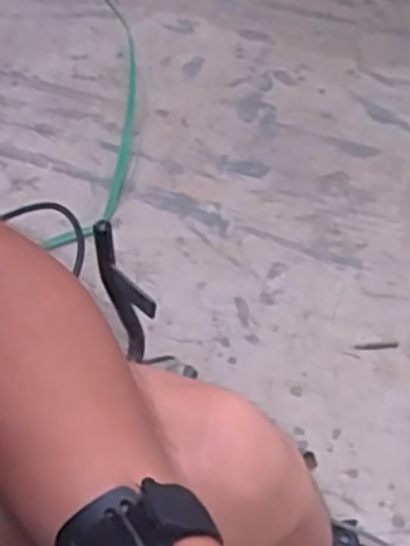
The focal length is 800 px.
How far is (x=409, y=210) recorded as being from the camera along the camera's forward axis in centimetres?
101.9

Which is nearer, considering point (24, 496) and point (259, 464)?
point (24, 496)

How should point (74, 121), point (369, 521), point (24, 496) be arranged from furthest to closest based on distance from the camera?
point (74, 121)
point (369, 521)
point (24, 496)

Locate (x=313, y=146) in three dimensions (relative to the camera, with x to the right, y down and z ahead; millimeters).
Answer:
(137, -159, 1046)

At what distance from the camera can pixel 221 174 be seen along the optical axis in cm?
102.6

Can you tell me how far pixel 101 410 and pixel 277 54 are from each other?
89.2 centimetres

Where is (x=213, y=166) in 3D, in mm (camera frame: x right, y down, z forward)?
(9, -134, 1031)

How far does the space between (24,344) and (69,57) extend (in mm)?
866

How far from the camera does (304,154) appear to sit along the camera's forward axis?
1.04m

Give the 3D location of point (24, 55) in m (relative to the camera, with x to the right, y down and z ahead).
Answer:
(-0.254, -0.303, 1.126)

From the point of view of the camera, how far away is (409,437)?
33.54 inches

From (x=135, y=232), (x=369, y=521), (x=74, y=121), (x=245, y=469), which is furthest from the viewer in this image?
(x=74, y=121)

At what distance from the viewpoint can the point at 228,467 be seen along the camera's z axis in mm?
356

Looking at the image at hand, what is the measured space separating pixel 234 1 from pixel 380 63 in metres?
0.23

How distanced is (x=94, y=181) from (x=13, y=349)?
69.4 cm

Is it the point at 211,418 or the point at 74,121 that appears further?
the point at 74,121

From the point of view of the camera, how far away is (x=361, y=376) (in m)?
0.89

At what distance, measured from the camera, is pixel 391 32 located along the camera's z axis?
116.4 cm

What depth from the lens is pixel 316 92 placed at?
3.627 feet

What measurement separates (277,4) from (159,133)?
10.86 inches

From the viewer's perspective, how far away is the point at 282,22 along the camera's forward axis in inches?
44.98

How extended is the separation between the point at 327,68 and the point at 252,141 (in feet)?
0.55

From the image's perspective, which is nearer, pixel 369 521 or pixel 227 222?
pixel 369 521
